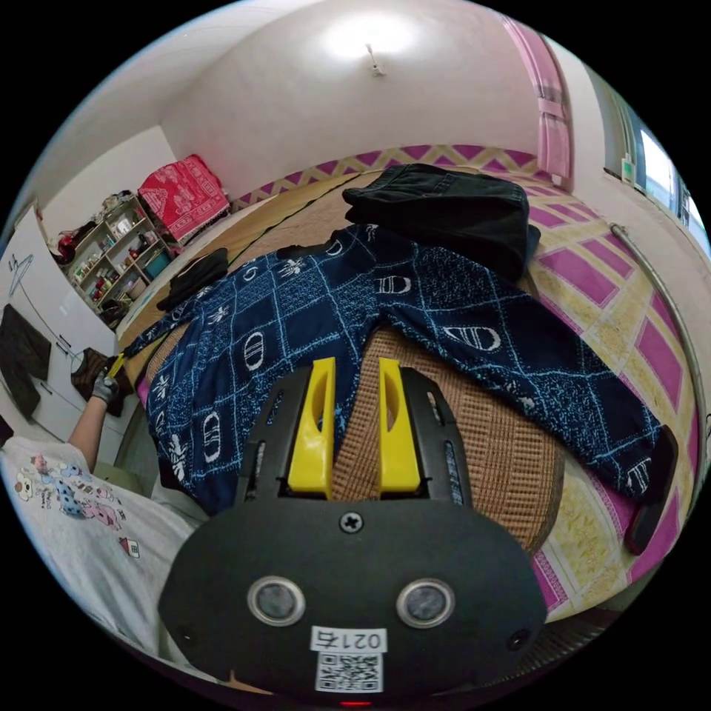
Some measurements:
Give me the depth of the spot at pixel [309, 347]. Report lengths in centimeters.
33.3 centimeters.
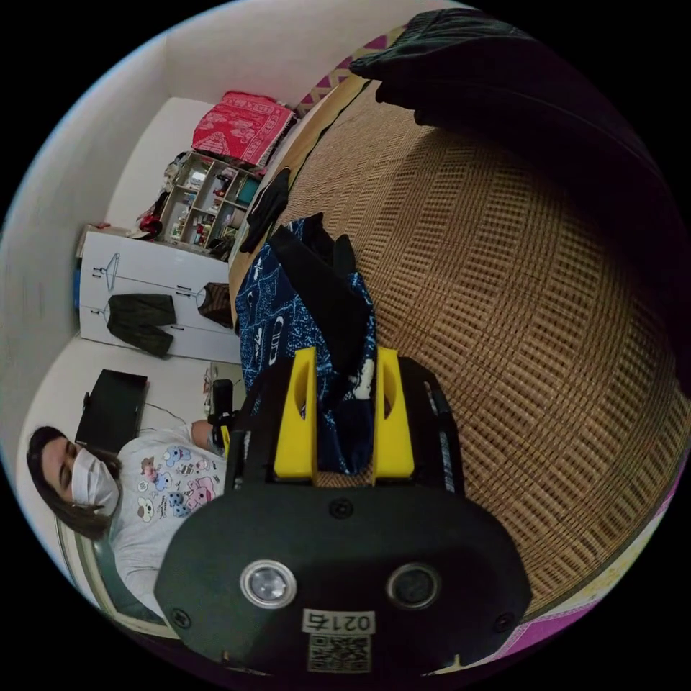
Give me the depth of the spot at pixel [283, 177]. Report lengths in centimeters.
60.5 centimeters.
